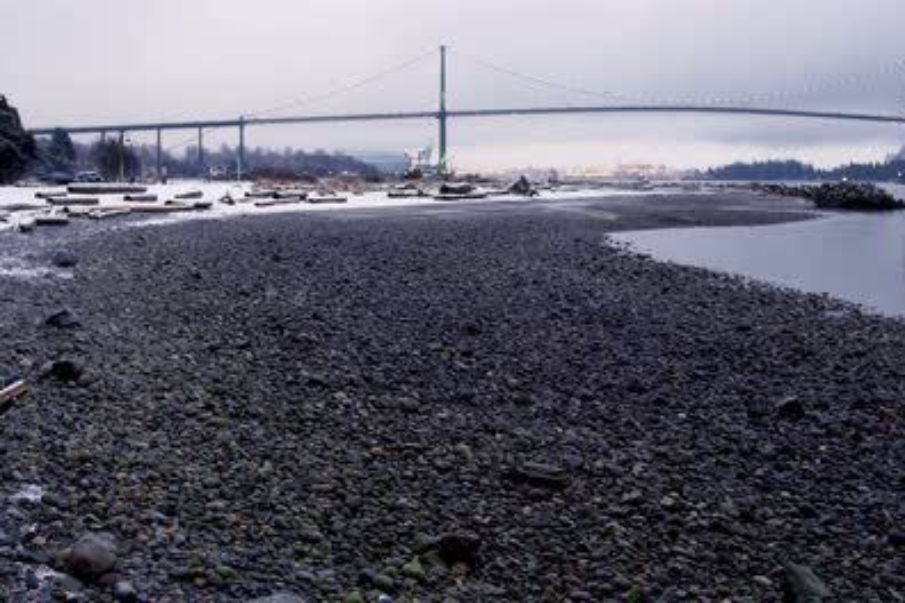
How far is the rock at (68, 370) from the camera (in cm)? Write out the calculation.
Endpoints: (50, 366), (82, 374)
Physical span: about 16.0 cm
Span in the image = sqrt((82 - 50)^2 + (374 - 366)^2) = 33 px
Focal length: about 1000 px
Distance = focal length * physical span / span in the image = 1000 * 16.0 / 33 = 484.8 cm
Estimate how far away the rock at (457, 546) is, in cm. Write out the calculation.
Endpoints: (438, 547), (481, 547)
Physical span: about 14.3 cm
Span in the image = 481 - 438 = 43 px
Distance = focal length * physical span / span in the image = 1000 * 14.3 / 43 = 332.6 cm
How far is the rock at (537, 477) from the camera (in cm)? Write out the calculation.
Endpoints: (504, 472), (570, 480)
Physical span: about 27.1 cm
Span in the image = sqrt((570 - 504)^2 + (480 - 472)^2) = 66 px
Distance = focal length * physical span / span in the image = 1000 * 27.1 / 66 = 410.6 cm
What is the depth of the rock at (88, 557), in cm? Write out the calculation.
Endpoints: (65, 557), (119, 557)
Physical span: about 14.8 cm
Span in the image = 119 - 65 = 54 px
Distance = focal length * physical span / span in the image = 1000 * 14.8 / 54 = 274.1 cm
